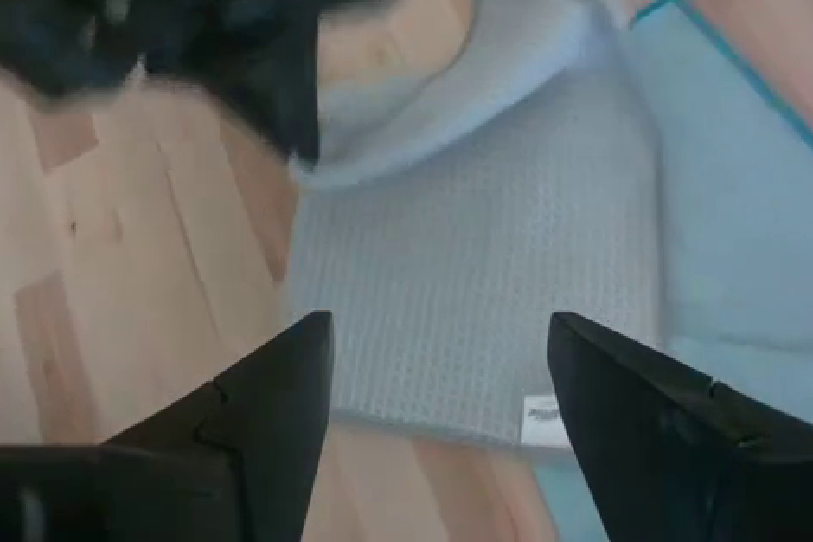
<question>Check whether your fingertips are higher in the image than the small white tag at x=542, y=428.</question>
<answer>Yes.</answer>
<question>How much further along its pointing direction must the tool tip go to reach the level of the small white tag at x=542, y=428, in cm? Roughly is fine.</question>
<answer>15 cm or so.</answer>
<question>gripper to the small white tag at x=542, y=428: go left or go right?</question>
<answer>Right, no doubt.</answer>
